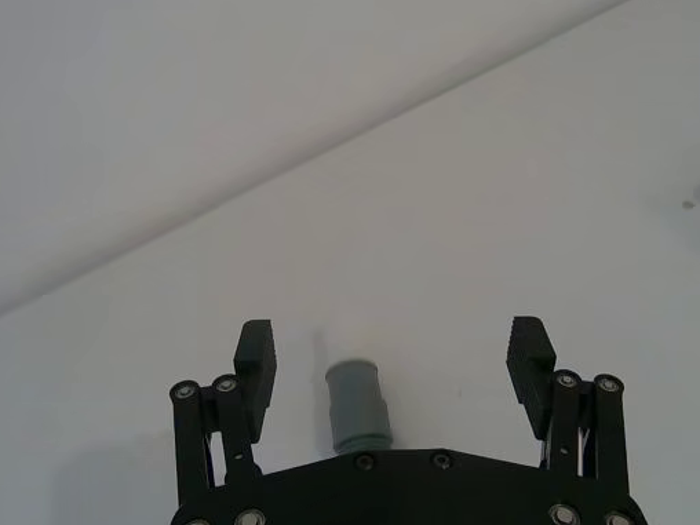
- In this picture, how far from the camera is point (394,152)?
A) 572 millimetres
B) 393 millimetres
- B
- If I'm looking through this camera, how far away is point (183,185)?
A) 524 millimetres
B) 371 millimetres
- B
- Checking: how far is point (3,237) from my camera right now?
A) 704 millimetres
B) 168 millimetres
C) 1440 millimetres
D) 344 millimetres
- D
